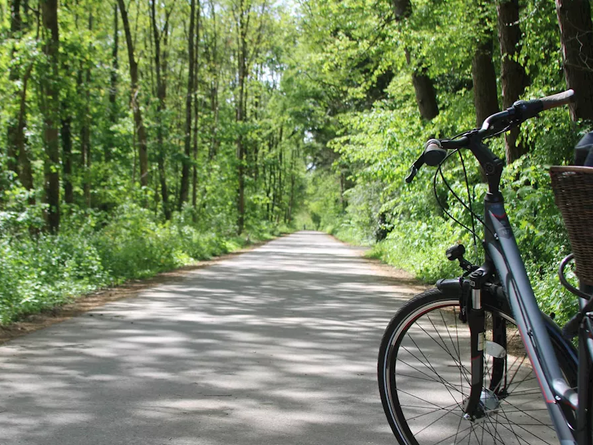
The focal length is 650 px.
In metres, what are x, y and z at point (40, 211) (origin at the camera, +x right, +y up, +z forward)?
(-4.96, 0.21, 12.53)

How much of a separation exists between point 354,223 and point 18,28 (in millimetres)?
20971

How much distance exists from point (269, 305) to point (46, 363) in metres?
4.31

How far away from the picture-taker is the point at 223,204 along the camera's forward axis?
120 ft

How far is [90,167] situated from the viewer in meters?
20.0

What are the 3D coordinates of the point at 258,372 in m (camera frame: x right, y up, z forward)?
(-0.31, -1.20, 5.23)

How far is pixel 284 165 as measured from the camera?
6308cm

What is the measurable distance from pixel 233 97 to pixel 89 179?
60.4 ft

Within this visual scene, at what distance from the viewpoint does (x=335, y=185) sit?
48.8 metres

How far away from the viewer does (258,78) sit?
127 feet

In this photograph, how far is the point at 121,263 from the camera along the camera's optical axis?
13695 mm

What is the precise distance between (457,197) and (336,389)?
2.30m

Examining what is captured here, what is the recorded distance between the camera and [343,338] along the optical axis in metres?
6.83

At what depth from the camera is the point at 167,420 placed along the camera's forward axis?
12.9ft

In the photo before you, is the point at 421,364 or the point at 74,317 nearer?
the point at 421,364

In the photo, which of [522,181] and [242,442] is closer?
[242,442]

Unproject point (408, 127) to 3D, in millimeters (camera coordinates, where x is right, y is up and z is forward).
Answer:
(2592, 2202, 15216)

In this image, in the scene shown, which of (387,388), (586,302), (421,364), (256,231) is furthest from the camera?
(256,231)

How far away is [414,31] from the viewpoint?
12.3 m

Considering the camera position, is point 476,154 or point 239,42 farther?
point 239,42

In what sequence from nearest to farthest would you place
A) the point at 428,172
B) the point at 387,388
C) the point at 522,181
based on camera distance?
the point at 387,388 < the point at 522,181 < the point at 428,172

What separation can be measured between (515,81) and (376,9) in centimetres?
718

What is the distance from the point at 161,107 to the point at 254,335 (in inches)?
804
